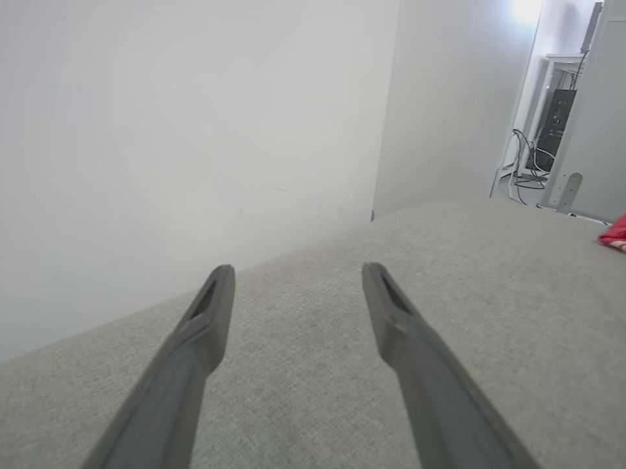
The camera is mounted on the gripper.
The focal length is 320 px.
Depth check: which is nearer the camera, the plain white wall at (111,163) or the spot at (328,333)? the spot at (328,333)
distance from camera to the table at (536,339)? 21.9 cm
dist the table at (536,339) to the plain white wall at (111,163)? 39.1 cm
Give me the range from the camera to the spot at (104,306). 35.0 cm
